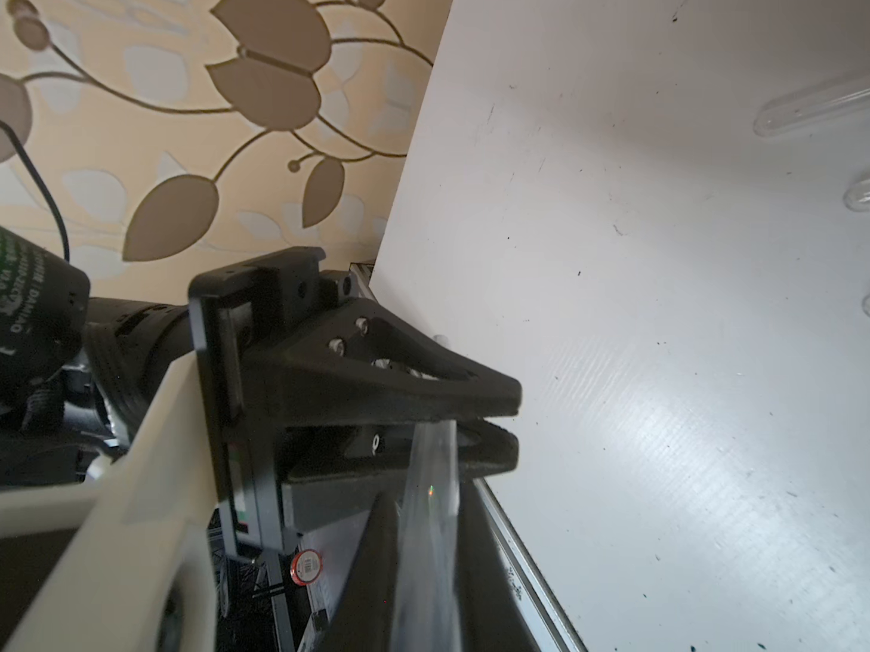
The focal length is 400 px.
According to the wrist camera, the test tube located at <833, 98> sits relative to the claw's center line at 7.7 cm up.
The sideways correction needed to align the end effector with the test tube located at <833, 98> is 20.4 cm right.
The depth of the test tube located at <833, 98> is 19.7 cm.
